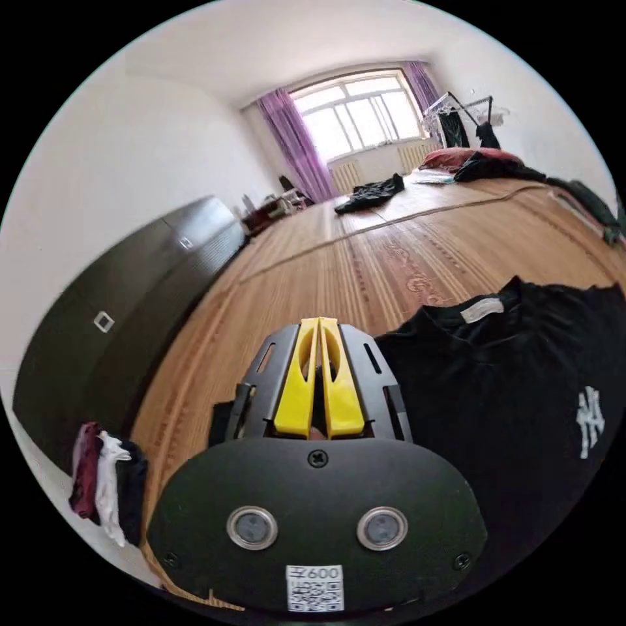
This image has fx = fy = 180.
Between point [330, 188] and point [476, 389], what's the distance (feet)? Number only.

14

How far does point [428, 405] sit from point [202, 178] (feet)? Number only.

8

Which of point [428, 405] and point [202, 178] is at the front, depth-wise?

point [428, 405]

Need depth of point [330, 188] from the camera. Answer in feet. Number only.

11

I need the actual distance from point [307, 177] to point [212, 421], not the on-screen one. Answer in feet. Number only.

14

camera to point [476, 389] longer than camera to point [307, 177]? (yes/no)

no

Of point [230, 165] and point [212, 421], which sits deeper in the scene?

point [230, 165]

